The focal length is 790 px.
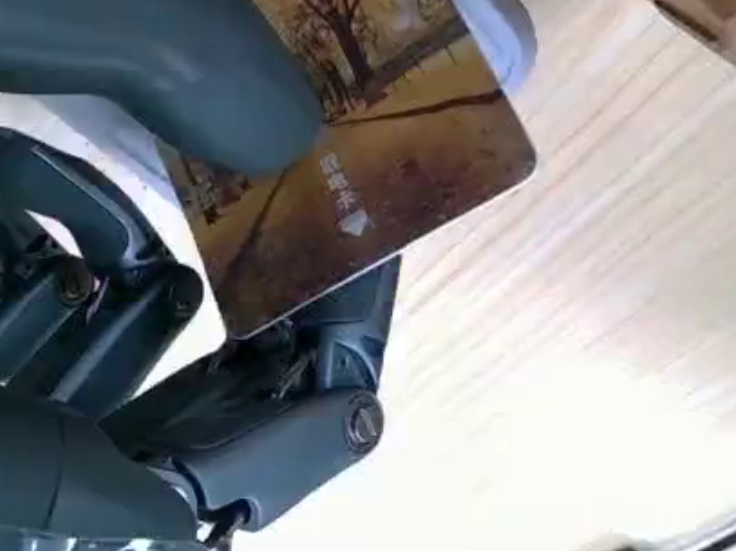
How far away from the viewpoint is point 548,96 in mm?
210

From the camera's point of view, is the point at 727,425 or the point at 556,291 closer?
the point at 556,291

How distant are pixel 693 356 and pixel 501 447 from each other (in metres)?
0.077

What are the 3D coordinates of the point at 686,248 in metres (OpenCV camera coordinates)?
(0.101, -0.009, 0.259)

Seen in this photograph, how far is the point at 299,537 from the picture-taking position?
0.312 m

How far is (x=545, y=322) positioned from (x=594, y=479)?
0.103 metres

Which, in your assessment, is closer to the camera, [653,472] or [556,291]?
[556,291]

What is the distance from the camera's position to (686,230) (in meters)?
0.253

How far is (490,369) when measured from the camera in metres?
0.272

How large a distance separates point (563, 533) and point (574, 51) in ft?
0.760

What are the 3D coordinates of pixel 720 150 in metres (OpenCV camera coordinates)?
(0.103, -0.037, 0.236)

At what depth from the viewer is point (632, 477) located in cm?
33.9

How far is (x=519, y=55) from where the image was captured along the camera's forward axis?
16.9 cm

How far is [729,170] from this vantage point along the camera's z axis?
242 mm

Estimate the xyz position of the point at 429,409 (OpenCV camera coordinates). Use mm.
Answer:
(21, 47, 278)

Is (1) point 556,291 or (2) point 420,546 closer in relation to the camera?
(1) point 556,291

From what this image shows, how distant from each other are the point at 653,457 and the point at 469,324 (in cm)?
12.9

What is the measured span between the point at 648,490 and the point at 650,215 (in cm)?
15.4

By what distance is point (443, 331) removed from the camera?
0.254 metres

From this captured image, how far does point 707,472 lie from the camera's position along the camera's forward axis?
0.350m

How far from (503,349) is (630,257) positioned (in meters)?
0.050
